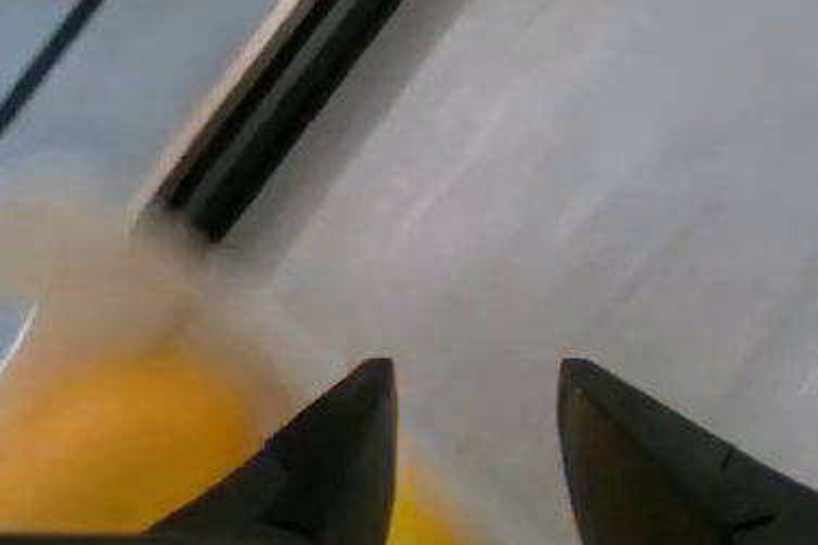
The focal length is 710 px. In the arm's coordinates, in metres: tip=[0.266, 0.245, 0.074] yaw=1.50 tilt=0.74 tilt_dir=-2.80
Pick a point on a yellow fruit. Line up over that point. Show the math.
Yellow fruit: at (105, 450)
Where the gripper would land: (564, 435)
Error right in the image ≈ -0.095 m
Error up in the image ≈ -0.006 m
Image right, in the arm's axes = (cos(yaw), sin(yaw)) = (cos(1.50), sin(1.50)) = (0.071, 0.997)
Image up, in the arm's axes = (-sin(yaw), cos(yaw)) = (-0.997, 0.071)
Move = error right × image right + error up × image up = -0.095 × (0.071, 0.997) + (-0.006) × (-0.997, 0.071) = (-0.001, -0.095) m
Target = tip + move = (0.266, 0.245) + (-0.001, -0.095) = (0.265, 0.150) m
Distance to move = √((-0.001)² + (-0.095)²) = 0.095 m
Lined up before moving (within 0.02 m)? 0.095 ≥ 0.02, so no
